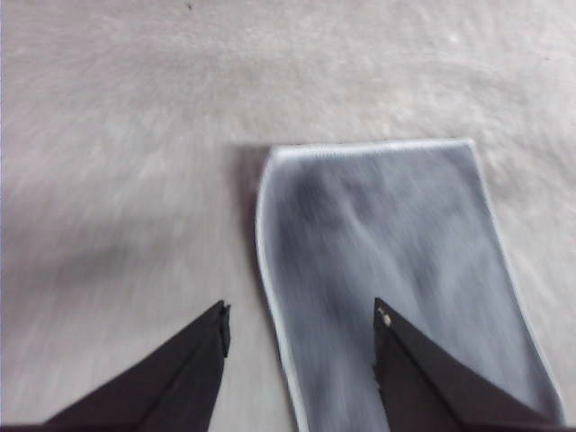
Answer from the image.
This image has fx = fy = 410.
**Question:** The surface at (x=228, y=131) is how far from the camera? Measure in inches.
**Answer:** 9.4 inches

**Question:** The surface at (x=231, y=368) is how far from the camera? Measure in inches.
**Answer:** 8.0 inches

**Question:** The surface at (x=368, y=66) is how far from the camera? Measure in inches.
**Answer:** 12.7 inches

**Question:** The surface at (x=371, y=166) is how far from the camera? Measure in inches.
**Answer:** 11.6 inches

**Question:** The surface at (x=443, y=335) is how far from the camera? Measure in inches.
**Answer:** 11.2 inches

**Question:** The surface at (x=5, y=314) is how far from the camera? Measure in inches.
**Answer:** 6.4 inches

